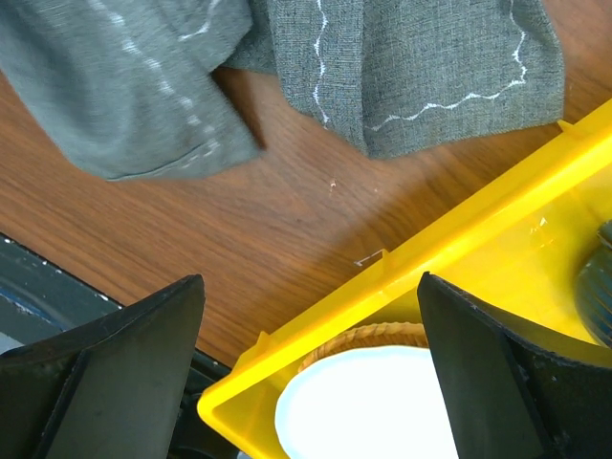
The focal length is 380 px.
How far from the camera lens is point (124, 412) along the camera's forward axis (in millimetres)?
87

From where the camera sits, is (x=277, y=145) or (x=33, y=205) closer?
(x=277, y=145)

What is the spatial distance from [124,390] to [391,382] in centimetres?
20.8

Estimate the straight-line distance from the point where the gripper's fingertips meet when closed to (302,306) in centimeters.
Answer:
16.0

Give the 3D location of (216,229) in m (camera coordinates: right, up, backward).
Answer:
(-0.073, 0.005, -0.282)

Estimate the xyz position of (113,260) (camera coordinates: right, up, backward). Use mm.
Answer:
(-167, -21, -311)

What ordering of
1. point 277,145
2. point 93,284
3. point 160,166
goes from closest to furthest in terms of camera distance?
point 160,166
point 277,145
point 93,284

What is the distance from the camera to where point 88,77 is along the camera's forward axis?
0.197 metres

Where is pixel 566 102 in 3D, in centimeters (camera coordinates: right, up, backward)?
(14.2, 7.5, -20.9)

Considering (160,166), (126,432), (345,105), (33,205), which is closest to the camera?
(126,432)

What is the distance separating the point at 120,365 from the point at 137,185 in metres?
0.218

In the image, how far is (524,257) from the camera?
10.02 inches

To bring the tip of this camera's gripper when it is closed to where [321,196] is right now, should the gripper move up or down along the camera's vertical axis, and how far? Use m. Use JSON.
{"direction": "up", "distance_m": 0.045}

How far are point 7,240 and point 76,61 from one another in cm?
20.4

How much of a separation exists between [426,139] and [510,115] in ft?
0.154

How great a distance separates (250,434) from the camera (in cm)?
31.3

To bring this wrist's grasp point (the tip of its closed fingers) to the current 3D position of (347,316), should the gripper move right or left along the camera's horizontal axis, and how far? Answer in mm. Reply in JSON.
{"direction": "right", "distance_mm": 22}

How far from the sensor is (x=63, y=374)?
0.217 ft

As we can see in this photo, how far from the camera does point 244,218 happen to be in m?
0.275

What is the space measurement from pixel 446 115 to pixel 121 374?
0.207 meters

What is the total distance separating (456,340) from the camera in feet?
0.367

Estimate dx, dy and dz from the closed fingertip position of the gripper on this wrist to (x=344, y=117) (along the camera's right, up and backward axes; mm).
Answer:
(17, 76, -35)

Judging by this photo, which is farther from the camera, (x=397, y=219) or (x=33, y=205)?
(x=33, y=205)

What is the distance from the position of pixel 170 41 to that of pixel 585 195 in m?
0.251

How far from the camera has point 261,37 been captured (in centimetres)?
20.9

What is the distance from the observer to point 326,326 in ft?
0.755
